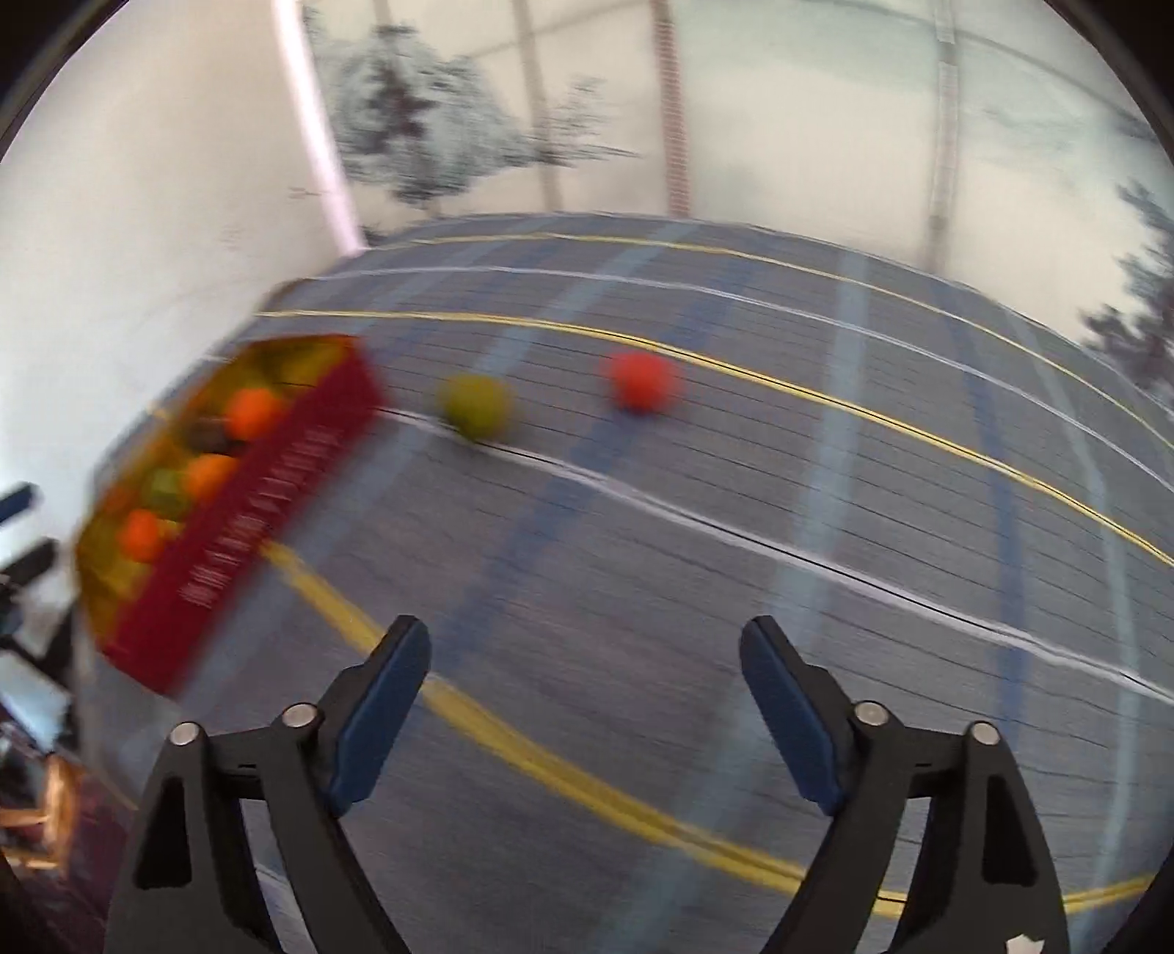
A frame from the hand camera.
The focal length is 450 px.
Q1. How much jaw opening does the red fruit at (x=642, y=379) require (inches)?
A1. Around 1.3 inches

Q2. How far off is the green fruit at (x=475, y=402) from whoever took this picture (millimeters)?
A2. Around 207 millimeters

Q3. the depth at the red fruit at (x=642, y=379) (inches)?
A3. Around 8.3 inches

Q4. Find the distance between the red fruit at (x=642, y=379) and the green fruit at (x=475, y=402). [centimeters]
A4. Around 8.1 centimeters

